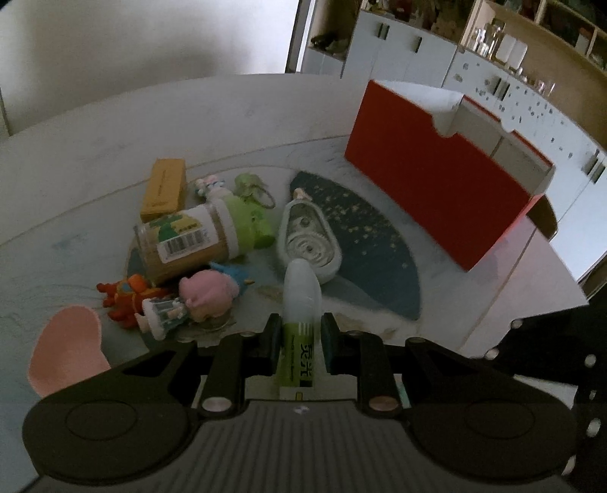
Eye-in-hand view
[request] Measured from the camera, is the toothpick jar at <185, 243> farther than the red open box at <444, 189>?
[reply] No.
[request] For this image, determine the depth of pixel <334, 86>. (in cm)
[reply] 53 cm.
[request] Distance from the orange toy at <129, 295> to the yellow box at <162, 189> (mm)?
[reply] 88 mm.
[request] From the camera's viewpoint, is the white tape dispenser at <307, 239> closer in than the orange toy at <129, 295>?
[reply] No.
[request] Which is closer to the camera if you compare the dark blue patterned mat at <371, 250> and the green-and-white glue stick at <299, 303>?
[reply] The green-and-white glue stick.
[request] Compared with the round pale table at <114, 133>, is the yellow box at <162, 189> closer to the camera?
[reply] Yes.
